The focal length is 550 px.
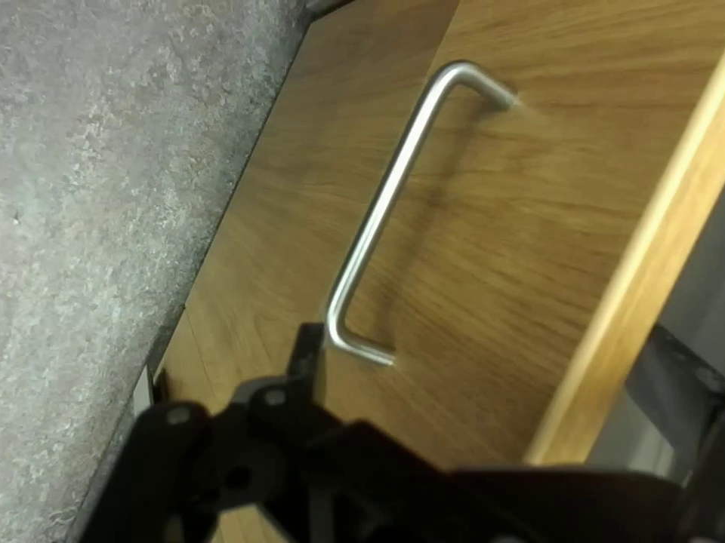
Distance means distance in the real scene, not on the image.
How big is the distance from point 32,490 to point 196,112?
2.238 feet

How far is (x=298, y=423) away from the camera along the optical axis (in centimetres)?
10.6

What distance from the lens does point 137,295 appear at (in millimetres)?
909

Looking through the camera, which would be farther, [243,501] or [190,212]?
[190,212]

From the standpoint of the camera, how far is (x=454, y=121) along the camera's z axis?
229mm

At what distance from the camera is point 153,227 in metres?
0.891

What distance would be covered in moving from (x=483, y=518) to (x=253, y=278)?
0.516 metres

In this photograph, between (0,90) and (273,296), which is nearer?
(273,296)

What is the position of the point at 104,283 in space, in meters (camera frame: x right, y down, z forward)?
(-0.412, 0.019, 0.885)

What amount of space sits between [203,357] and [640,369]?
539mm

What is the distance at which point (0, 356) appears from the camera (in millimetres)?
854

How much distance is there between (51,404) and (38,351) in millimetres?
94

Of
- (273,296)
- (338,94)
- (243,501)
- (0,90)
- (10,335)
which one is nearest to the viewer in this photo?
(243,501)

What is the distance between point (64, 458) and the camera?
0.931 m

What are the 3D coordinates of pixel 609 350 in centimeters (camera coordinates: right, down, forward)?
(6.2, 2.0, 13.9)

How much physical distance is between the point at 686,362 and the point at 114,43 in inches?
34.56

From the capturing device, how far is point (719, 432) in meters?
0.096

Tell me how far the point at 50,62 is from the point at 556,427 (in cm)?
87.6

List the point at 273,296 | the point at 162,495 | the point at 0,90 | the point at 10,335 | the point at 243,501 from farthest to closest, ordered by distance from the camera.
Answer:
the point at 10,335 > the point at 0,90 > the point at 273,296 > the point at 243,501 > the point at 162,495

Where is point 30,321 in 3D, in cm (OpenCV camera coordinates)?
(-51.4, 7.8, 85.8)

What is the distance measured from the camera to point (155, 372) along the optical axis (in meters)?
0.823

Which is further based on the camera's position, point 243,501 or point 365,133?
point 365,133

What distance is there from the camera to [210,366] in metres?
0.589
